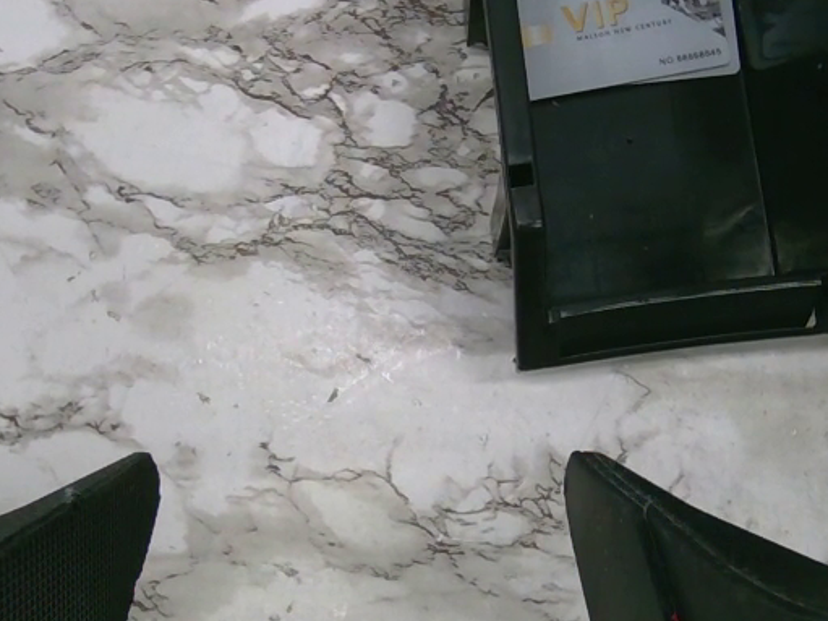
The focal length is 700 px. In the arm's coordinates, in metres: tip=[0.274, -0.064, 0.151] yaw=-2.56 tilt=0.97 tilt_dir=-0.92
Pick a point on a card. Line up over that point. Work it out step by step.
Card: at (610, 31)
Spot straight below the gripper: (405, 455)
Error right in the picture ≈ 0.085 m
Error up in the picture ≈ 0.173 m
Picture right, in the arm's axes = (cos(yaw), sin(yaw)) = (cos(-2.56), sin(-2.56)) = (-0.836, -0.549)
Picture up, in the arm's axes = (-sin(yaw), cos(yaw)) = (0.549, -0.836)
Move = error right × picture right + error up × picture up = 0.085 × (-0.836, -0.549) + 0.173 × (0.549, -0.836) = (0.024, -0.191) m
Target = tip + move = (0.274, -0.064) + (0.024, -0.191) = (0.298, -0.255) m
Length of the move = √(0.024² + (-0.191)²) = 0.193 m
Lined up to begin with (within 0.02 m)? 0.193 ≥ 0.02, so no
